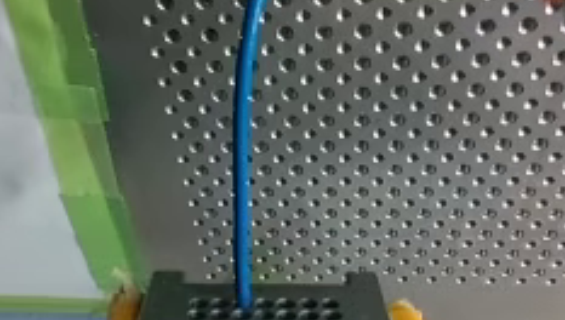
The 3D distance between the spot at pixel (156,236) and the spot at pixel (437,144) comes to 20.4 centimeters.
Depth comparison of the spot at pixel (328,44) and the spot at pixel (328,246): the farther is the spot at pixel (328,246).
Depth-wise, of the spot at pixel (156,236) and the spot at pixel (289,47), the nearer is the spot at pixel (289,47).
